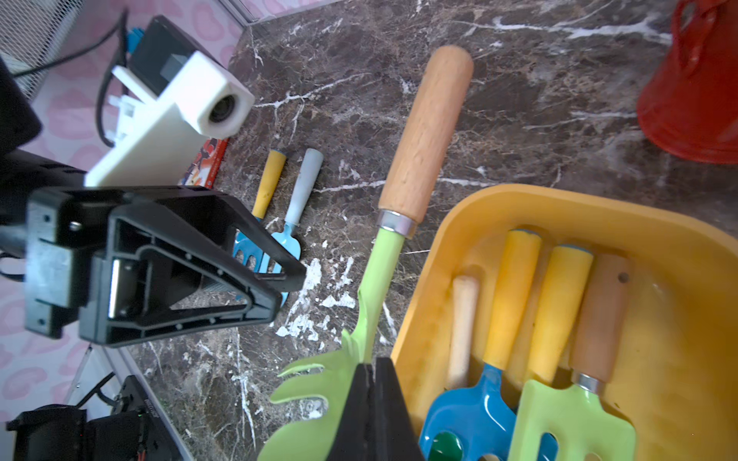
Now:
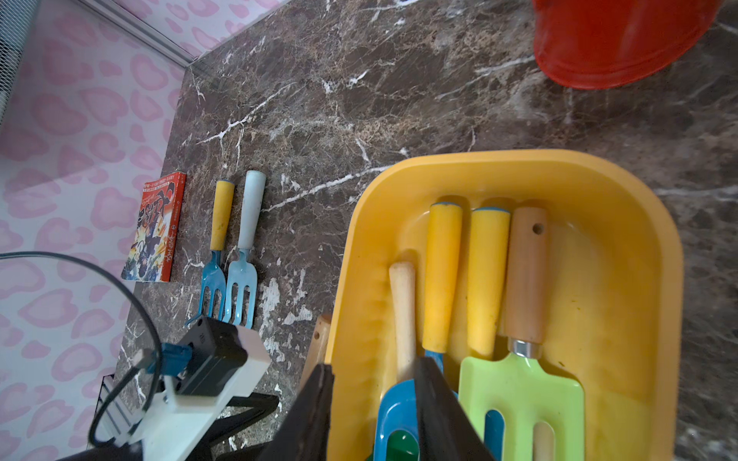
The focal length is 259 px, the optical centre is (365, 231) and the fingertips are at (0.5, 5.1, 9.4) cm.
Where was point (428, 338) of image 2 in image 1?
[490, 353]
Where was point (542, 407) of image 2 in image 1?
[595, 440]
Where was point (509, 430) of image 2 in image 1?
[561, 454]
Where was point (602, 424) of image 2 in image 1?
out of view
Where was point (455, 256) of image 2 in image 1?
[529, 283]
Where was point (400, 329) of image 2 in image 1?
[458, 339]
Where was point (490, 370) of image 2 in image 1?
[551, 397]
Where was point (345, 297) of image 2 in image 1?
[421, 298]
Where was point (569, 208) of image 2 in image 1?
[653, 264]
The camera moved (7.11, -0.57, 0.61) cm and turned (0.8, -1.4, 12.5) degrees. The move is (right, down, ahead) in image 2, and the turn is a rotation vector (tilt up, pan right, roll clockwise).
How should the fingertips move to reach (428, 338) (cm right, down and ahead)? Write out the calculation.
Same point in image 1: (490, 353)
Lens distortion: small
Without the rotation = (490, 353) rotated by (-0.8, 1.4, -12.5) degrees = (523, 328)
Parallax in x = 523 - 428 = 95 px
Pixels from centre = 523 - 365 = 158 px
Depth = (focal length * move right - pixels from centre * move ahead) / parallax = (259 * 7.11 - 158 * 0.61) / 95 = (1841.49 - 96.38) / 95 = 1745.11 / 95 = 18.4 cm
Right of the camera ≈ 4.5 cm
Down from the camera ≈ 7.1 cm
Offset = (right, down, depth) - fingertips = (4.5, 7.1, 18.4) - (0.5, 5.1, 9.4) = (4.0, 2.0, 9.0) cm
Between the fingers? no
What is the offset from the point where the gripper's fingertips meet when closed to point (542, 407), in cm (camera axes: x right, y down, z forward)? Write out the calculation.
Same point in image 1: (595, 440)
Lens distortion: small
Without the rotation = (595, 440) rotated by (-0.8, 1.4, -12.5) degrees = (651, 394)
Parallax in x = 651 - 542 = 109 px
Pixels from centre = 651 - 365 = 286 px
Depth = (focal length * move right - pixels from centre * move ahead) / parallax = (259 * 7.11 - 286 * 0.61) / 109 = (1841.49 - 174.46) / 109 = 1667.03 / 109 = 15.3 cm
Right of the camera ≈ 10.5 cm
Down from the camera ≈ 9.7 cm
Offset = (right, down, depth) - fingertips = (10.5, 9.7, 15.3) - (0.5, 5.1, 9.4) = (10.0, 4.6, 5.9) cm
Between the fingers? no
